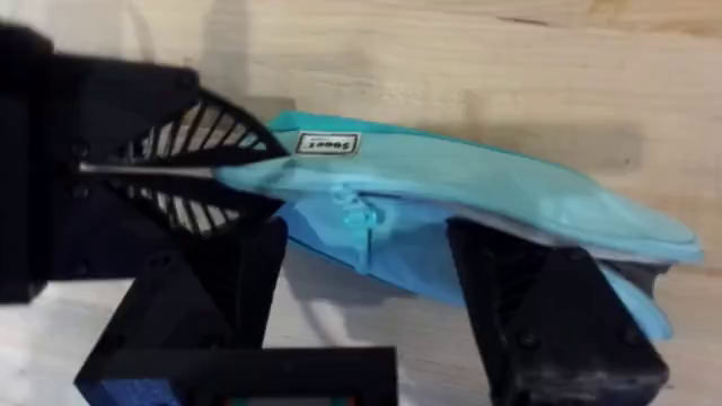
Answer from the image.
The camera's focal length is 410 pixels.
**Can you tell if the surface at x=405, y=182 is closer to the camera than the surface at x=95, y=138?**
no

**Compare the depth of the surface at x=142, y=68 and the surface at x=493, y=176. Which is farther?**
the surface at x=493, y=176

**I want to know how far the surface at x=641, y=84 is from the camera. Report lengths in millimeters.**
roughly 241 millimetres

